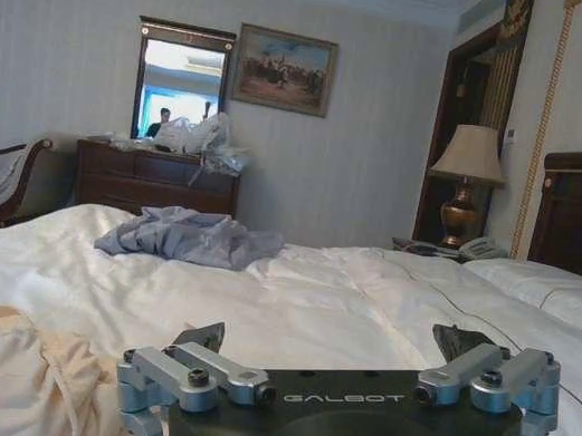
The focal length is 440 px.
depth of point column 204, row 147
The range from the camera to point column 204, row 147 is 321.1 centimeters.
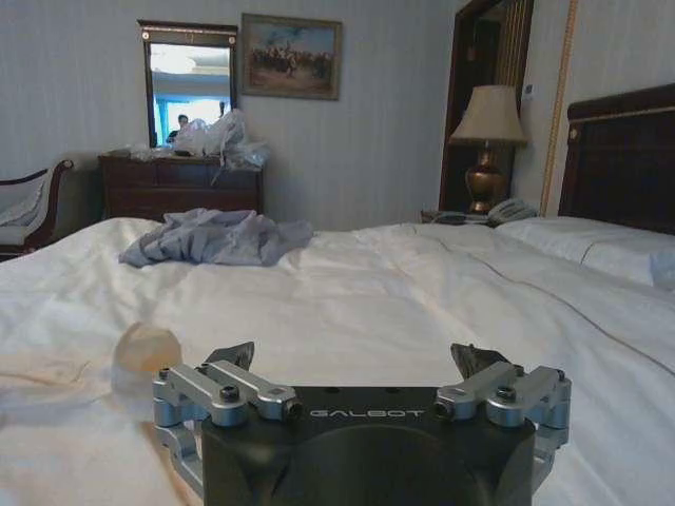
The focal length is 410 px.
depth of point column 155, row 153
The range from the camera to point column 155, row 153 is 304.0 centimeters.
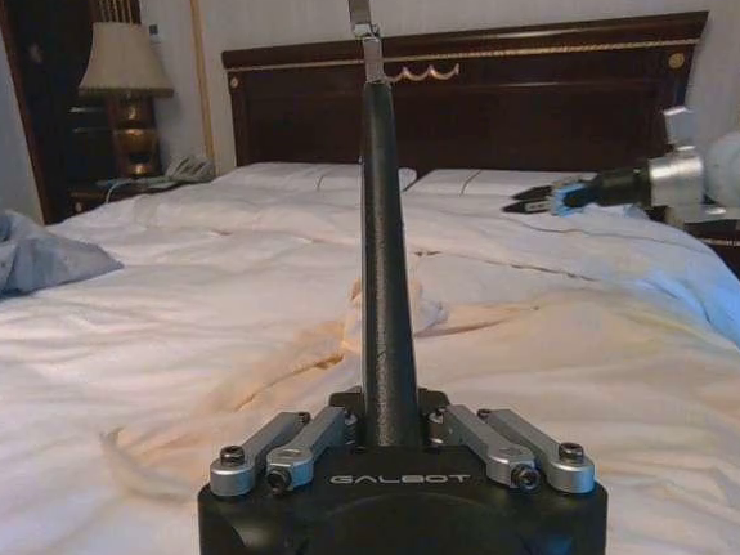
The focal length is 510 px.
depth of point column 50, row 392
The range from the camera to point column 50, row 392 is 57.4 centimeters.
